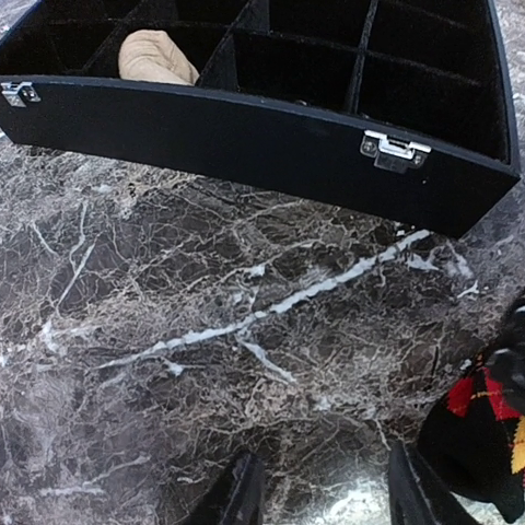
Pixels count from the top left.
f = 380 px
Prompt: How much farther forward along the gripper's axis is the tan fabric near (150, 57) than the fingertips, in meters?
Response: 0.185 meters

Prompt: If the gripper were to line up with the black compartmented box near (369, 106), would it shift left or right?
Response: Right

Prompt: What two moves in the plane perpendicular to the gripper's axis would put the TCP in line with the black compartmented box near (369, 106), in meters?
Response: Right: 0.033 meters, then up: 0.085 meters

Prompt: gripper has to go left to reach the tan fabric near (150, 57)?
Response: Yes

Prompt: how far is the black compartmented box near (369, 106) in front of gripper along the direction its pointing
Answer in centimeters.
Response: 20.5 centimeters

